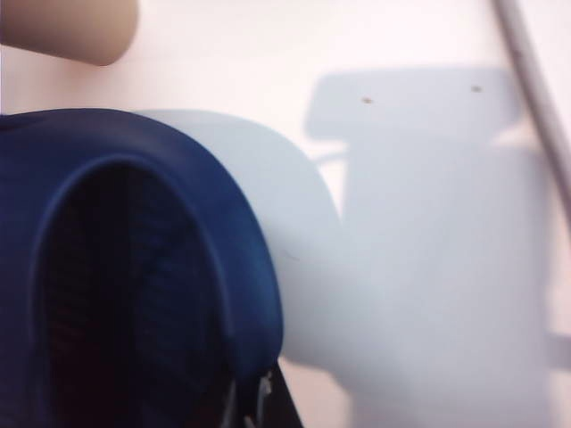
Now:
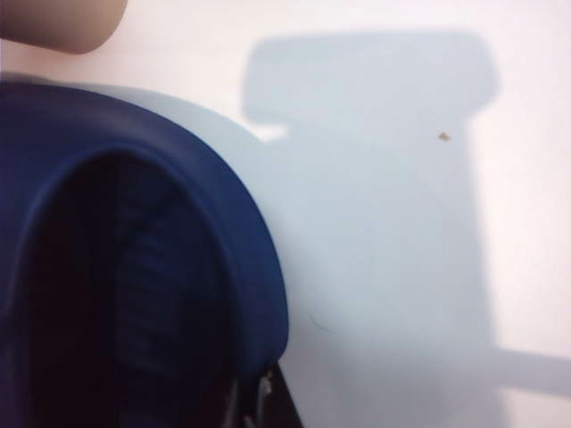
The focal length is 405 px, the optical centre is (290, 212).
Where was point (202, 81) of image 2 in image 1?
[185, 81]
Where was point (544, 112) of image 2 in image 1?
[423, 78]
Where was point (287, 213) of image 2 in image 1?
[251, 173]
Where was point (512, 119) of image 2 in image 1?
[401, 86]
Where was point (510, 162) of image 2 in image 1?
[403, 117]
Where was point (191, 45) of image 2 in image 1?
[176, 55]
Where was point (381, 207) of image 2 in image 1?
[317, 161]
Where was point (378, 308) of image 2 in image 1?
[320, 240]
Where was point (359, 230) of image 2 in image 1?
[303, 180]
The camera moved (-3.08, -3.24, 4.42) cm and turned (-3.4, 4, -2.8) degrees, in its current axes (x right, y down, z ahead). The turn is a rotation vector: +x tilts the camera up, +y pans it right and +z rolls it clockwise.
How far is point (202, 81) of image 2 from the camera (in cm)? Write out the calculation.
In image 1: (185, 81)
Lens distortion: small
With the camera's turn undone = (185, 81) rotated by (3.4, -4, 2.8) degrees = (159, 45)
Disparity in x = 159 - 202 = -43 px
Pixels from centre = 159 - 290 = -131 px
Depth = (focal length * move right - pixels from centre * move ahead) / disparity = (405 * (-3.08) - (-131) * 4.42) / (-43) = (-1247.4 - (-579.02)) / (-43) = -668.38 / (-43) = 15.5 cm
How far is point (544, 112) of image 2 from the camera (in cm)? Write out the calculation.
In image 1: (423, 78)
Lens distortion: small
With the camera's turn undone = (423, 78) rotated by (3.4, -4, 2.8) degrees = (402, 60)
Disparity in x = 402 - 544 = -142 px
Pixels from centre = 402 - 290 = 112 px
Depth = (focal length * move right - pixels from centre * move ahead) / disparity = (405 * (-3.08) - 112 * 4.42) / (-142) = (-1247.4 - 495.04) / (-142) = -1742.44 / (-142) = 12.3 cm
